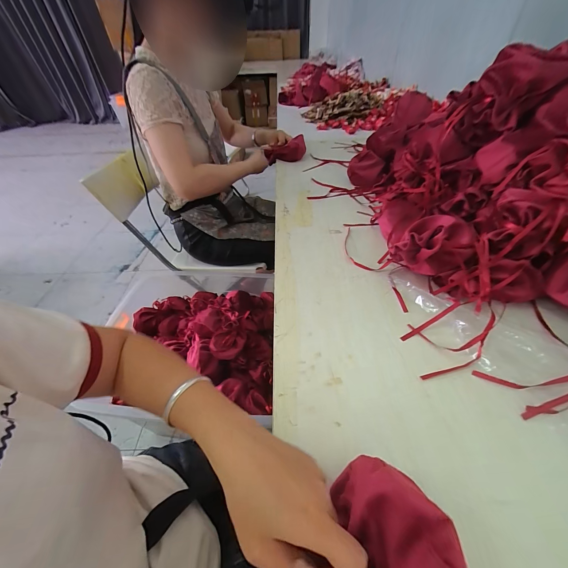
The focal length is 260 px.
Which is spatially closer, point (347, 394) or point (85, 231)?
point (347, 394)

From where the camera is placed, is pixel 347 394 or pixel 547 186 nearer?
pixel 347 394

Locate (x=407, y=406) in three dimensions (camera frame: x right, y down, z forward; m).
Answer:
(0.143, 0.142, 0.297)

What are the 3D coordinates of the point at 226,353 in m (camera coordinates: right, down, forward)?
(-0.159, 0.190, 0.702)

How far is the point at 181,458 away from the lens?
405mm

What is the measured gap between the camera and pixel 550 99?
36.0 centimetres

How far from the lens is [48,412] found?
20.6 centimetres

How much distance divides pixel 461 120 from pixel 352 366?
42.3cm

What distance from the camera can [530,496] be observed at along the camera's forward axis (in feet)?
0.773

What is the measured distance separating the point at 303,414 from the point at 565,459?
10.36 inches

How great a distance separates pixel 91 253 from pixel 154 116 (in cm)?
160.9

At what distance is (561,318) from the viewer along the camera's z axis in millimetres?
374

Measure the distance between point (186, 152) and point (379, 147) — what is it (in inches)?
19.18

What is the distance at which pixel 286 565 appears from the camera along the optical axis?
0.572ft

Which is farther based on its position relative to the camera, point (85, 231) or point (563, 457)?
point (85, 231)

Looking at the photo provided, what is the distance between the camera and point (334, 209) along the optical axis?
0.621 meters

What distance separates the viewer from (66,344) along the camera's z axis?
9.09 inches

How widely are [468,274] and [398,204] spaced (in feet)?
0.583

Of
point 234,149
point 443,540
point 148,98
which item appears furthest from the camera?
point 234,149

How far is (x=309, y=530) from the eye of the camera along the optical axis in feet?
0.562

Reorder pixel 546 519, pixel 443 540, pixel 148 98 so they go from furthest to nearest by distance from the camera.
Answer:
1. pixel 148 98
2. pixel 546 519
3. pixel 443 540

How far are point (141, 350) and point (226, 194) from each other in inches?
28.66

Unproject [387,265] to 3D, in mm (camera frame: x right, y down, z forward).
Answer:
(183, -33, 456)
